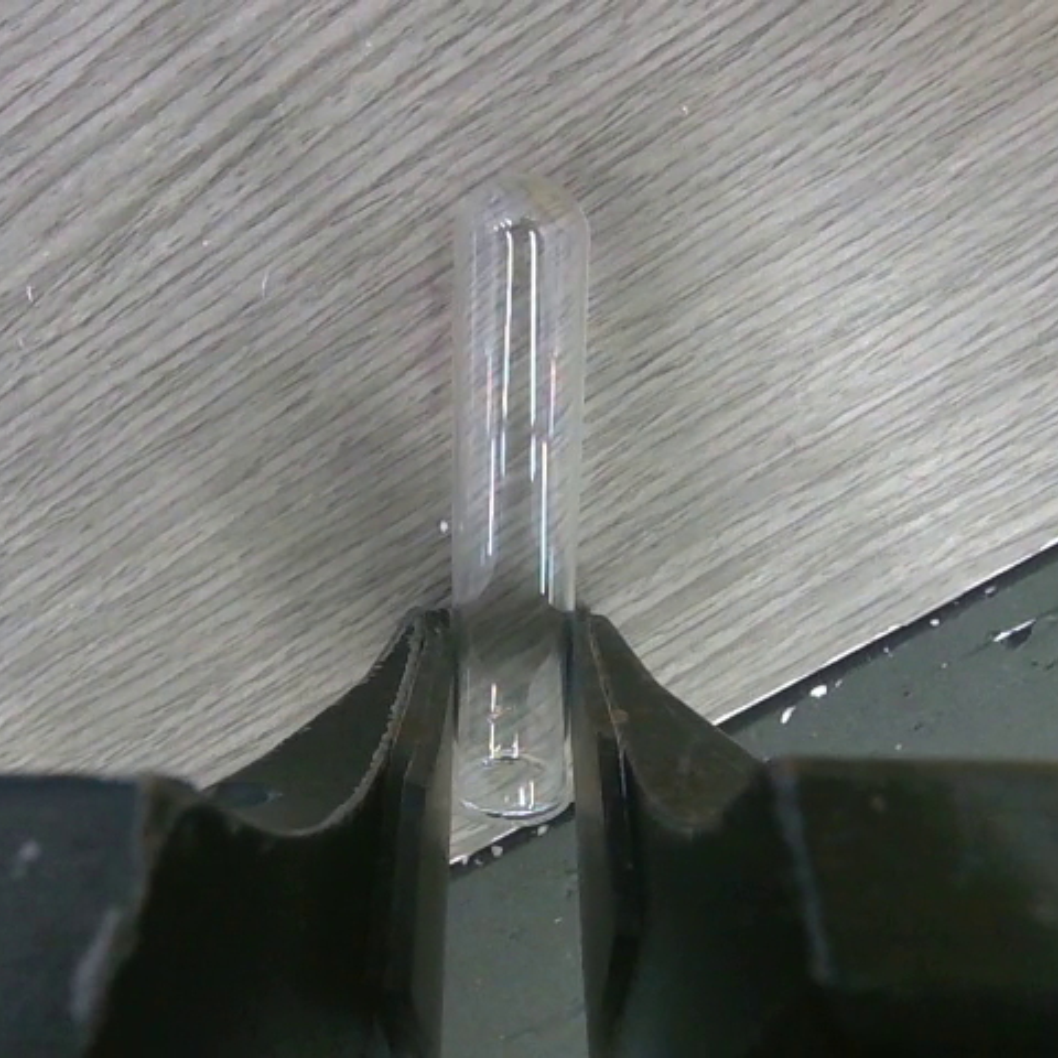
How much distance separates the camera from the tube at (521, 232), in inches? 5.2 inches or so.
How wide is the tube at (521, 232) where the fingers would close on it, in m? 0.021 metres or so.
